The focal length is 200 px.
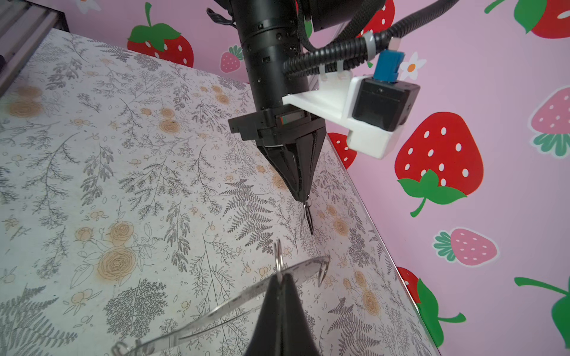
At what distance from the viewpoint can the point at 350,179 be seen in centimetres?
61.0

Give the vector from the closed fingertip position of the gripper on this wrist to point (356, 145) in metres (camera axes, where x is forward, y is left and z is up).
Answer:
(0.045, -0.053, 0.069)

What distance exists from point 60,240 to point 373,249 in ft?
1.815

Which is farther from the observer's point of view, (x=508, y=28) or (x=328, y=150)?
(x=328, y=150)

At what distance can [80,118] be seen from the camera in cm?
35.0

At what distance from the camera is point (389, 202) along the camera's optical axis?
1.723 feet

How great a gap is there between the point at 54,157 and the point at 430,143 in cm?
70.0

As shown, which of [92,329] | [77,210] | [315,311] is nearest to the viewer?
[92,329]

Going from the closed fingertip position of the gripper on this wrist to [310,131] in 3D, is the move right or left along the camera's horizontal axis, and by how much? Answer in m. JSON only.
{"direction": "right", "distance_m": 0.027}

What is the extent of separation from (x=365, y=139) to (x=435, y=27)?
20.72 inches

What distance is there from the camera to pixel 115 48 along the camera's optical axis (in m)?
0.489

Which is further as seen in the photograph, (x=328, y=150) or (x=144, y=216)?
(x=328, y=150)

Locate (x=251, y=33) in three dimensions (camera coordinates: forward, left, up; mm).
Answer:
(165, 25, 108)

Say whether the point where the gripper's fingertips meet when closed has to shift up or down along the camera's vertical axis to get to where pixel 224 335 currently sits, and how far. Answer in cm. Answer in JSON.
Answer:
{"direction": "down", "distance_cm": 15.1}

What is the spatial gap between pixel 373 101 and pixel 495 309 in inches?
18.73

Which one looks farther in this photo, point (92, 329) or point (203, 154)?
point (203, 154)

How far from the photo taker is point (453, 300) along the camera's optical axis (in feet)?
1.316

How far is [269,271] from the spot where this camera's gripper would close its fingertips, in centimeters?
26.7

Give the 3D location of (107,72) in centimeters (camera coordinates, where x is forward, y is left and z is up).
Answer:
(43.5, 38.2, 20.6)

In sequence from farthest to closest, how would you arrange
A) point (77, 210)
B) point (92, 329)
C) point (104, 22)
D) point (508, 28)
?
point (104, 22) → point (508, 28) → point (77, 210) → point (92, 329)

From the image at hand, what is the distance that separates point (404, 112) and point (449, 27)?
506 mm

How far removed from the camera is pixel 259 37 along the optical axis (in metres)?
0.164

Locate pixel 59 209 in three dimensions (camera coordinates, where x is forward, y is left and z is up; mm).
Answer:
(266, 297, -45)

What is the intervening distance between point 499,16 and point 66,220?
0.771m

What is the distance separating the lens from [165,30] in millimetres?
558

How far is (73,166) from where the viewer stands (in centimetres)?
30.2

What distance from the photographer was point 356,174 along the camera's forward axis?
2.042 feet
